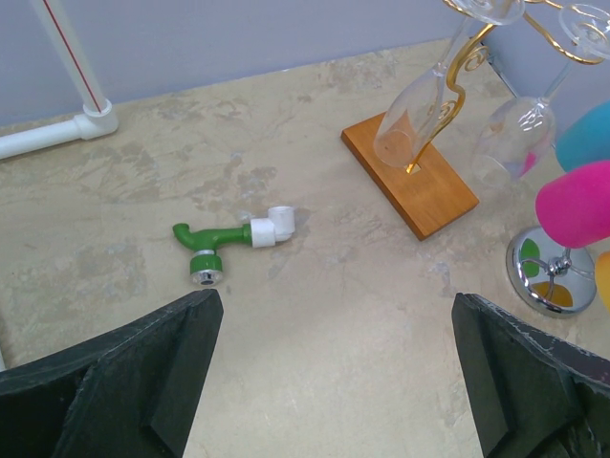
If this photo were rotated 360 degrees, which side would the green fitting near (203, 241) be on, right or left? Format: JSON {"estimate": "left"}
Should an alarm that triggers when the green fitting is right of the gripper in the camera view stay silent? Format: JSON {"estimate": "yes"}
